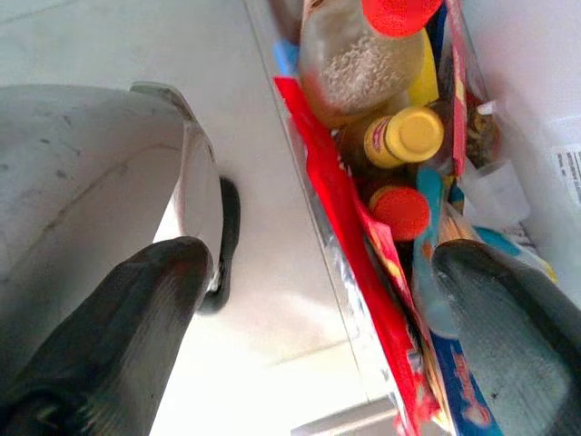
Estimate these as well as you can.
Query: please estimate depth for the spot at 85,154
Measure in centimetres. A rough figure will do.
Result: approximately 11 centimeters
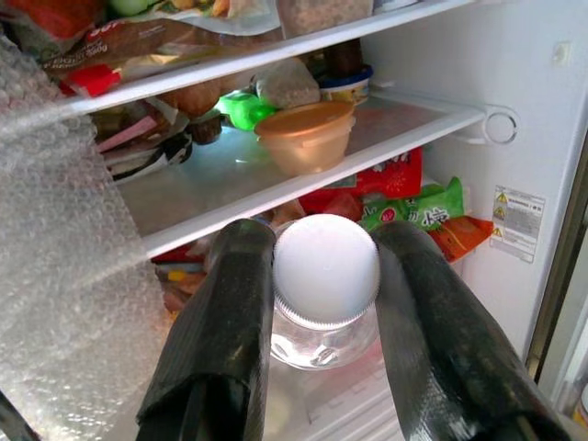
Query: please estimate depth for the spot at 31,427
Measure in centimetres. A rough figure will do.
Result: approximately 24 centimeters
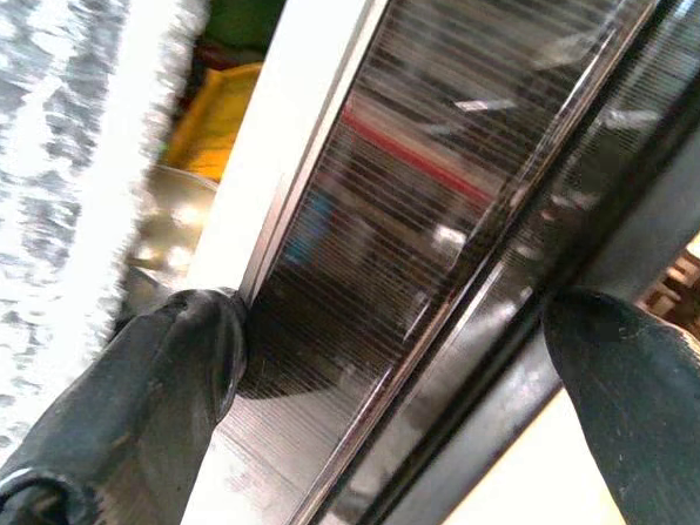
Query: please estimate depth for the spot at 455,431
Measure in centimetres. A rough figure will do.
Result: approximately 10 centimeters
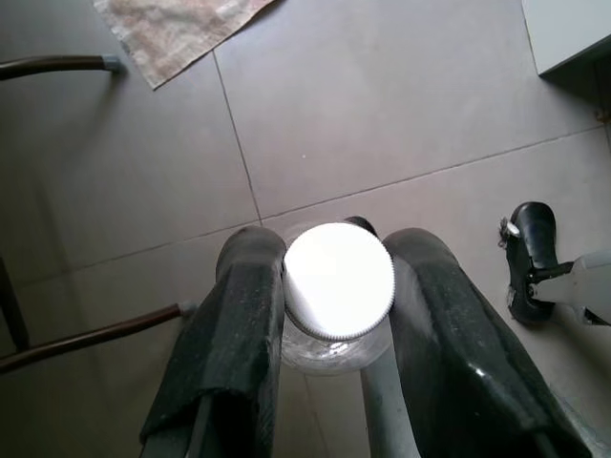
Query: please estimate depth for the white lid @ 339,281
Measure in centimetres. A rough figure will do.
Result: approximately 9 centimeters
